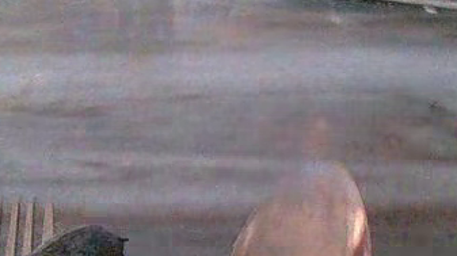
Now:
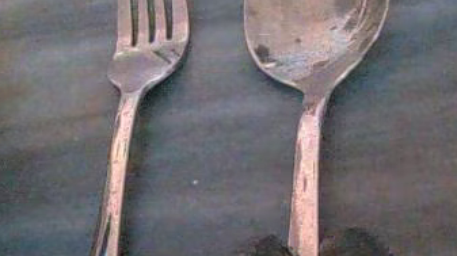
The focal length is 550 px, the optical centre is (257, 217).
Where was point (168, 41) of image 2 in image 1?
out of view
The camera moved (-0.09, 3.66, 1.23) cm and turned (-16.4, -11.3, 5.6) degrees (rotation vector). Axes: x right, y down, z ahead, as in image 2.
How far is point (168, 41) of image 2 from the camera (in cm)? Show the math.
Same point in image 1: out of view, so can't triangulate
Depth by eye ≈ 15.7 cm
